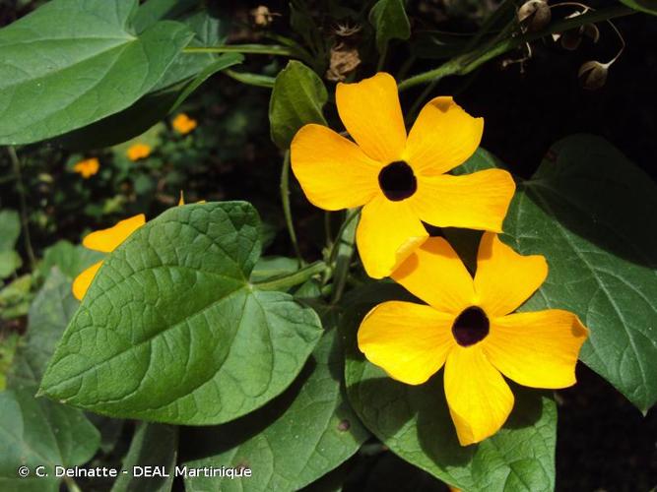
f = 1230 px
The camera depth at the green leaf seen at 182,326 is nine inches.
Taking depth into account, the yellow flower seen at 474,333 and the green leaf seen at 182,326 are two inches apart.
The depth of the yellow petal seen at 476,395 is nine inches.
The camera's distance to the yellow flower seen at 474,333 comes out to nine inches.
